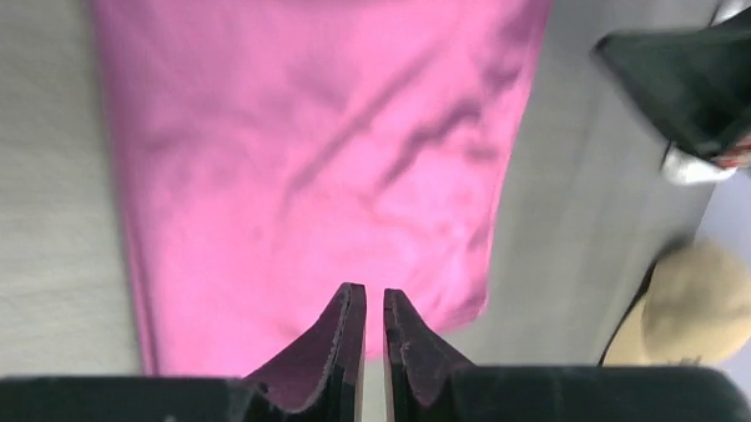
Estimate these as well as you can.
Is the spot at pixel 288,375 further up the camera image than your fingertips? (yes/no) No.
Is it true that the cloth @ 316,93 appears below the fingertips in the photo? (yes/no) No.
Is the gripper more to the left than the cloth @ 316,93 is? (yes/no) No.
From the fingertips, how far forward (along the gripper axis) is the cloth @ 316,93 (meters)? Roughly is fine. 0.12 m.
